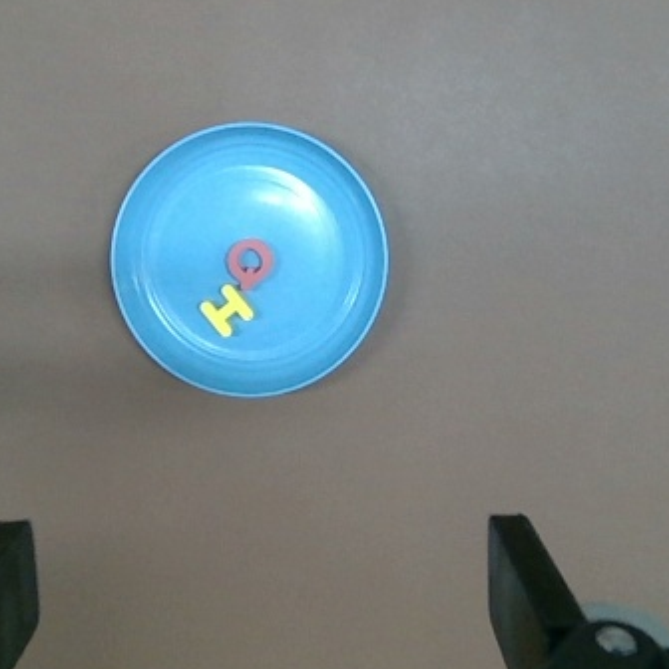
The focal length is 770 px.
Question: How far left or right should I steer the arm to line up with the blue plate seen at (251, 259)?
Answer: left by 32 millimetres

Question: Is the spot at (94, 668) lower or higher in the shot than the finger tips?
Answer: lower

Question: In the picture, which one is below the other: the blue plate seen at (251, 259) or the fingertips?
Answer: the fingertips

